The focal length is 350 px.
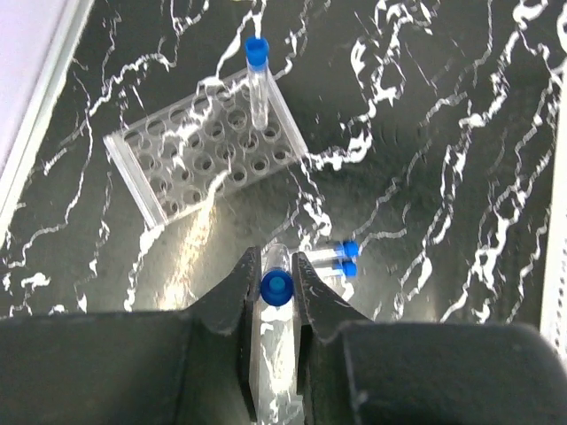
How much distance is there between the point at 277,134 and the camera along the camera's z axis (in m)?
0.288

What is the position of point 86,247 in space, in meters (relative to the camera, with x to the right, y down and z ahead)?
(-0.168, 0.027, 0.290)

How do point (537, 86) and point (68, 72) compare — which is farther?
point (537, 86)

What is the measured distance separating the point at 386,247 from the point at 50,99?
30.8cm

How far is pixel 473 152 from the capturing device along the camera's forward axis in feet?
0.988

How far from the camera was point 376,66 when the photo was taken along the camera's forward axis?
0.957ft

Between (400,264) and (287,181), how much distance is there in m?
0.124

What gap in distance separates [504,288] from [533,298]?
30 mm

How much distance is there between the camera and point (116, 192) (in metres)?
0.288

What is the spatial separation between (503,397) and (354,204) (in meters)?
0.273

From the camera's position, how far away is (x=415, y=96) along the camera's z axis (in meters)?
0.295

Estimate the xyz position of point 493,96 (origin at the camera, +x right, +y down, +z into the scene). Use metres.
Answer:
(0.183, -0.104, 0.299)

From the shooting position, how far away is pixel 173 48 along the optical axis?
282mm

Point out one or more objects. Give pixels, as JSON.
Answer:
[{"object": "clear tube rack", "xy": [208, 150]}]

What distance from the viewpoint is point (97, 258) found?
29.1 centimetres

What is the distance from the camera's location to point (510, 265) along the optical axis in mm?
310
